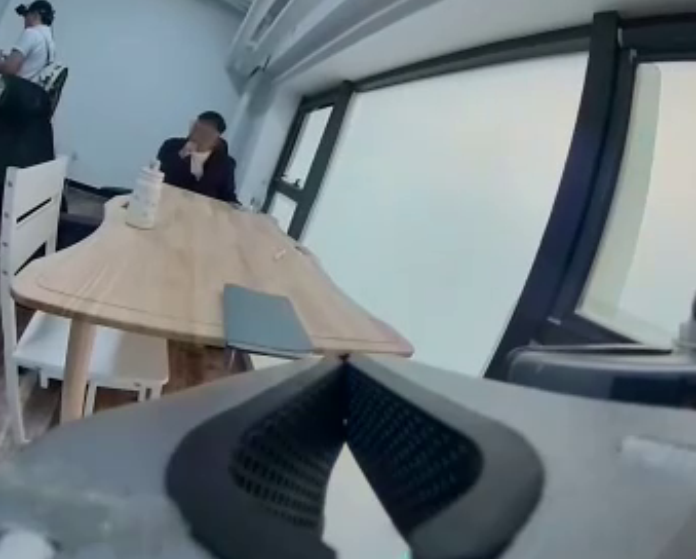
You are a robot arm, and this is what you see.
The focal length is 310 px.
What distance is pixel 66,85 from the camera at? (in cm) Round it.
212
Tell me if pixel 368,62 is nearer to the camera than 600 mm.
no
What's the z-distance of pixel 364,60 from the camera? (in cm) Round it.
141
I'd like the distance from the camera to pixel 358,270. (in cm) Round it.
156
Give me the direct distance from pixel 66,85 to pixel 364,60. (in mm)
3281
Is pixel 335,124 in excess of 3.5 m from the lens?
no
